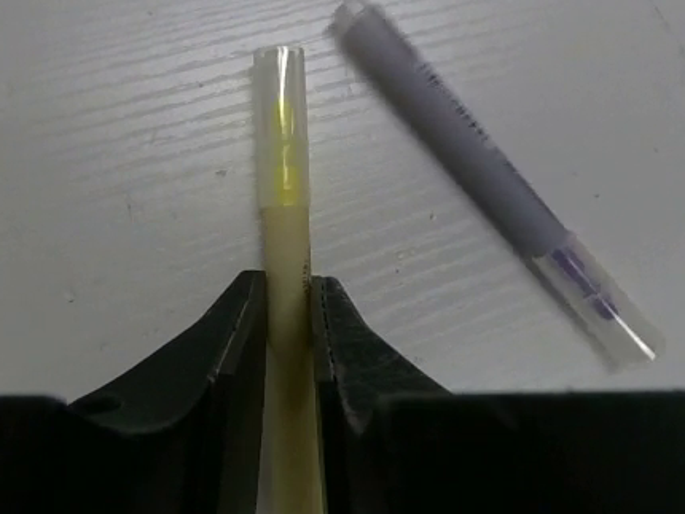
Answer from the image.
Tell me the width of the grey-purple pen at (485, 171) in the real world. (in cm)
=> 1.4
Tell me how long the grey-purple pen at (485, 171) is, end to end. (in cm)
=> 12.5
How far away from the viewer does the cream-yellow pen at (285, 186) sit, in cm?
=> 15.0
